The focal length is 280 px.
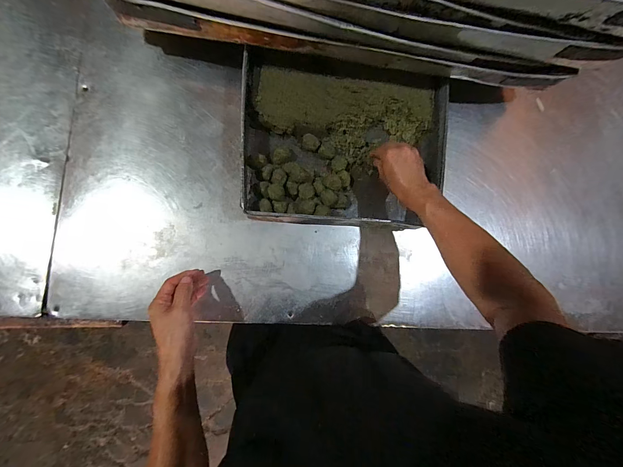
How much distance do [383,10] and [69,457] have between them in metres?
2.040

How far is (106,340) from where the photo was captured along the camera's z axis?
4.189ft

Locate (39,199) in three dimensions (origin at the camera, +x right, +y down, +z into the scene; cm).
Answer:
(-45.8, -5.7, 47.4)

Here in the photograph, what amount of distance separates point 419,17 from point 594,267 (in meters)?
0.623

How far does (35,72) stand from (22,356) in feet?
4.671

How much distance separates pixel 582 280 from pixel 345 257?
0.520 m

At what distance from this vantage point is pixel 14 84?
47.4 centimetres

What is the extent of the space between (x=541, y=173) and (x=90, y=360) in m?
1.821

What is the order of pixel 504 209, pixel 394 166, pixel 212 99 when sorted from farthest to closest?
1. pixel 504 209
2. pixel 212 99
3. pixel 394 166

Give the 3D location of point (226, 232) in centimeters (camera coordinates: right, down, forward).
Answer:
(-15.5, -0.2, 51.4)

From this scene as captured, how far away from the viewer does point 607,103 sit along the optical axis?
65.1cm

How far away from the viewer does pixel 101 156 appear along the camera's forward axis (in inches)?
19.14

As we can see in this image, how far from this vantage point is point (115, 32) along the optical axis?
512 mm

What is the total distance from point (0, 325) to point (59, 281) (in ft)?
0.425

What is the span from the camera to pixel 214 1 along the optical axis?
38.4 cm

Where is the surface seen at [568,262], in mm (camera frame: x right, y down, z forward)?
(546, 62, 600)

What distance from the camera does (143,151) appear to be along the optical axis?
0.496m

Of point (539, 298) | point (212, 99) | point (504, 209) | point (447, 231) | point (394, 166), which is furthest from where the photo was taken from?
point (504, 209)

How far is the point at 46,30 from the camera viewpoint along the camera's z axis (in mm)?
495

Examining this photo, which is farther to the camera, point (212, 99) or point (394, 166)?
point (212, 99)

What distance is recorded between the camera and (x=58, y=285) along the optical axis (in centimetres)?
47.5

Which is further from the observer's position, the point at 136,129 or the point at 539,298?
the point at 136,129

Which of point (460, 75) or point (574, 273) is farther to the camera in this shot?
point (574, 273)
